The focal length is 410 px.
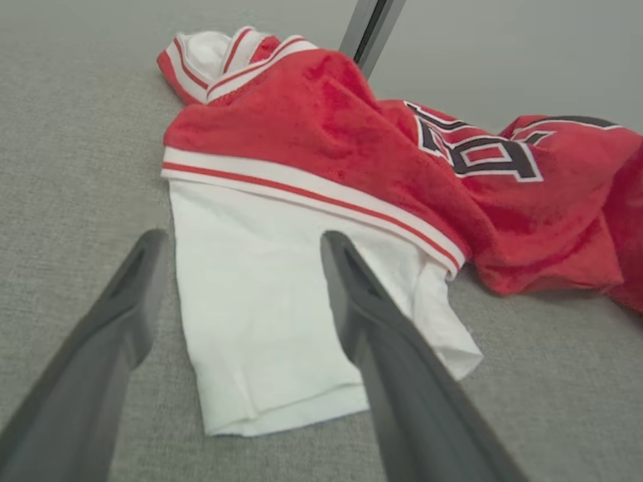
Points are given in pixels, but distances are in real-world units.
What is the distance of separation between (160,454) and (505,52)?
0.772 meters

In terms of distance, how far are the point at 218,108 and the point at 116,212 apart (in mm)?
73

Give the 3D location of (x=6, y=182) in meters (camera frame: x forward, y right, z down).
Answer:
(0.169, -0.147, -0.027)

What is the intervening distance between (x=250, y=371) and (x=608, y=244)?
0.196 metres

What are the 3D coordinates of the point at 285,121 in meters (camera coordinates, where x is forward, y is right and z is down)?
(0.202, -0.018, -0.061)

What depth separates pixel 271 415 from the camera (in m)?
0.146

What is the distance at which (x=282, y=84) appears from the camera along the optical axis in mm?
205

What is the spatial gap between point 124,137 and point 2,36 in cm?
17.8

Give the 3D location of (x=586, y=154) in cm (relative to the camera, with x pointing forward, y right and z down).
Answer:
(21.5, 12.9, -4.3)

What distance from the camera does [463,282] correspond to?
23.0cm

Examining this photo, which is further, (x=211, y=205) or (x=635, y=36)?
(x=635, y=36)

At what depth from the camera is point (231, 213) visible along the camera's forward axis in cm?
19.7

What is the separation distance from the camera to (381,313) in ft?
0.261

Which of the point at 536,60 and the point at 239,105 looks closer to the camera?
the point at 239,105

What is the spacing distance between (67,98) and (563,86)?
80.5 centimetres

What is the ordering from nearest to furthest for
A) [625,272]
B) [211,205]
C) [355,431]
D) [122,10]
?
[355,431], [211,205], [625,272], [122,10]

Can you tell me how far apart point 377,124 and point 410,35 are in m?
0.537

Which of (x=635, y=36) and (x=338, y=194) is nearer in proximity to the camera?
(x=338, y=194)

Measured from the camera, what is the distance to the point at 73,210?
17.2 cm

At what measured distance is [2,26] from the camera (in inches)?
11.22

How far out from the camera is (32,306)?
0.448 feet

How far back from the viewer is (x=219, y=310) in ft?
0.532

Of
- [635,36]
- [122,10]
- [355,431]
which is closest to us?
[355,431]
